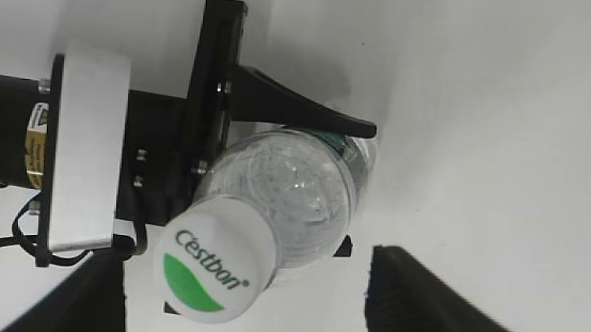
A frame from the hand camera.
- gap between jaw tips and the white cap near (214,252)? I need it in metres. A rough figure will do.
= 0.03
